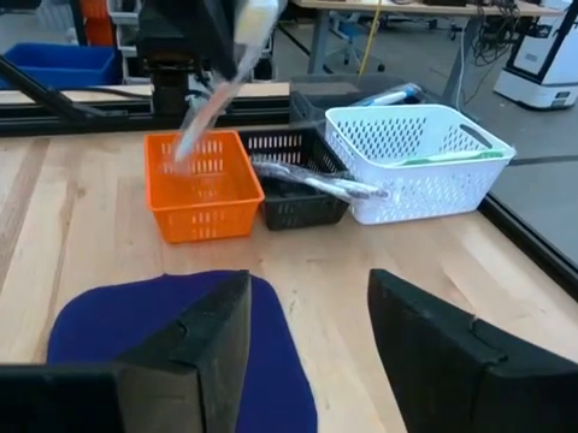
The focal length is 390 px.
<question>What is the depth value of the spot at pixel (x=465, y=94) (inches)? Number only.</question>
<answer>122.0</answer>
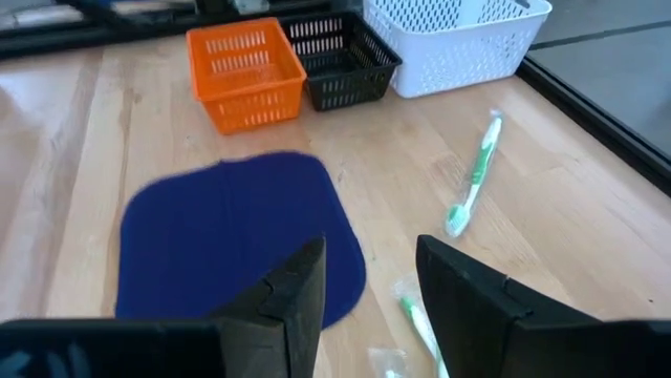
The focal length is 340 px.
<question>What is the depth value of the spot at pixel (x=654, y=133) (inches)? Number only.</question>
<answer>65.6</answer>
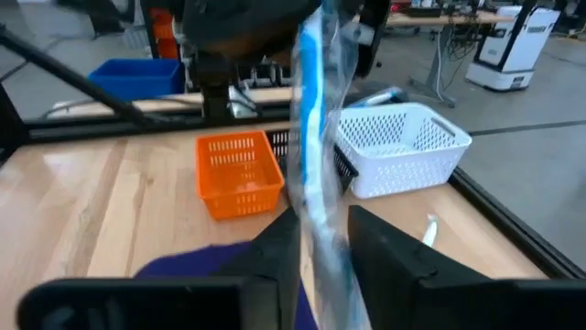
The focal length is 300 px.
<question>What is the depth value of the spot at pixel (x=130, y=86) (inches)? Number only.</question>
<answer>75.6</answer>
